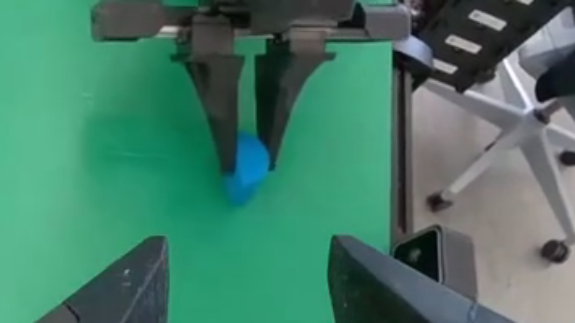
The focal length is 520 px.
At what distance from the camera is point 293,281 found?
0.318 m

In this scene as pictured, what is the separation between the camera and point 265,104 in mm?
318

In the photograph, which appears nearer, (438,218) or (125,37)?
(125,37)

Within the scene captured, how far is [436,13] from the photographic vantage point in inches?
26.49

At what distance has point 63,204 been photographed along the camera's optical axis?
28.4 cm

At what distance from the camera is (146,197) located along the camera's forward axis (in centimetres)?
30.8

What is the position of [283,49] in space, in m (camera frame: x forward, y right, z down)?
(0.297, -0.004, -0.062)

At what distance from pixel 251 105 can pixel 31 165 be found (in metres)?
0.156

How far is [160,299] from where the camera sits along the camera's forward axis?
0.291ft

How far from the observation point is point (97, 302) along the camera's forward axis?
0.231 feet

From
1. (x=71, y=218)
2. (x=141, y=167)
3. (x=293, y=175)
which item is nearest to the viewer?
(x=71, y=218)

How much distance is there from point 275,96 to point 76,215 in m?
0.134

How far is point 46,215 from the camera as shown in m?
0.276

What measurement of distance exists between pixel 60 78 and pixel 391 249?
0.801 feet

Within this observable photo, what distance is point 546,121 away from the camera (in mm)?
1473

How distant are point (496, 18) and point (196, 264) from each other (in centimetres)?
51.8

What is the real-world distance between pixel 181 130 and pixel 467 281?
194 millimetres

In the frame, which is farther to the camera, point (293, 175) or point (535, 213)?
point (535, 213)

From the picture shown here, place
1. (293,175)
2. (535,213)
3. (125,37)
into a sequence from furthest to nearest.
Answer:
(535,213) → (293,175) → (125,37)

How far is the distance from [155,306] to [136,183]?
0.237 meters

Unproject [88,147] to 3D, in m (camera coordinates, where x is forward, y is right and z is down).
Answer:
(0.308, -0.123, -0.009)

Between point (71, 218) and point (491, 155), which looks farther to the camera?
point (491, 155)

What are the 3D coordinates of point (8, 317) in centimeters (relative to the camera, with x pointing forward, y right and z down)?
(24.2, -14.0, 7.9)
